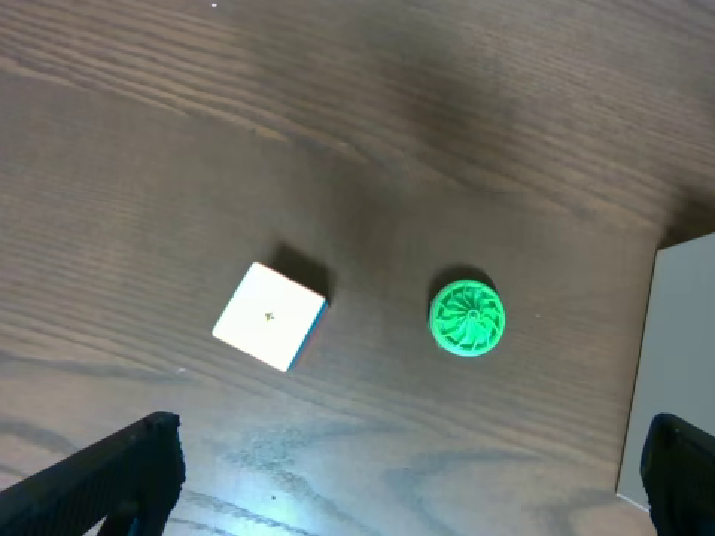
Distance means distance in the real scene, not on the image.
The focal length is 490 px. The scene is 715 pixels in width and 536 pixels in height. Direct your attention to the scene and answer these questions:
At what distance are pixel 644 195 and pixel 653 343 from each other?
119 mm

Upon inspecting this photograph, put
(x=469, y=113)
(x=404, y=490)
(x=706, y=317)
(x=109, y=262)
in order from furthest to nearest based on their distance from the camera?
(x=469, y=113) > (x=109, y=262) > (x=404, y=490) > (x=706, y=317)

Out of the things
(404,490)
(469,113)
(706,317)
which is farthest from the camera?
(469,113)

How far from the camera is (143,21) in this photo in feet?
1.25

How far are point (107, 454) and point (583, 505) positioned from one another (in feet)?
1.14

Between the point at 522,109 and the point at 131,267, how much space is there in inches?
12.38

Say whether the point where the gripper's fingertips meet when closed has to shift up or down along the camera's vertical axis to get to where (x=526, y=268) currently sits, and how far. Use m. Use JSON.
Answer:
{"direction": "up", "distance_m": 0.033}

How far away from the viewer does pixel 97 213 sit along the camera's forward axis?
355 millimetres

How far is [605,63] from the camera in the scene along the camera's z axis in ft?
1.26

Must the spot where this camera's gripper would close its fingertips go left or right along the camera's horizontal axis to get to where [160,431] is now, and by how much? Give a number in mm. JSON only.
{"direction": "left", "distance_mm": 45}

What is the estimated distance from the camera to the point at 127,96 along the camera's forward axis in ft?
1.22

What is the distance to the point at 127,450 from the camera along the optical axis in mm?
83

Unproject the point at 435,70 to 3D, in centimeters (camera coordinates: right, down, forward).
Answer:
(6.3, -15.7, 38.0)

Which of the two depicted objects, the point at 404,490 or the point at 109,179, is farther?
the point at 109,179

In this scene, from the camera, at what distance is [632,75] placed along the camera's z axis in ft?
1.26

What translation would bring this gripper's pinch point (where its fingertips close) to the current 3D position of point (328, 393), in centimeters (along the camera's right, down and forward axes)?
(-2.8, 5.3, 24.2)

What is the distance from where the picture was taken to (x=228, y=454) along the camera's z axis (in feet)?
1.08

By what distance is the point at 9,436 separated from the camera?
330mm

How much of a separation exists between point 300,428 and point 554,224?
24.0 centimetres

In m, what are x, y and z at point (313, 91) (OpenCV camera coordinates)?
(-0.033, -0.135, 0.374)

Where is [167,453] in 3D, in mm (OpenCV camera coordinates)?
(-36, 35, 96)

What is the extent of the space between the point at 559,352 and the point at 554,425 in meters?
0.05

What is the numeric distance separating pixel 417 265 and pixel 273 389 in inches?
5.24

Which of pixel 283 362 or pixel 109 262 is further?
pixel 109 262

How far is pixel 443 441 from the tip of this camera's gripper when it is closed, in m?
0.26

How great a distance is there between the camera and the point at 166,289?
347 mm
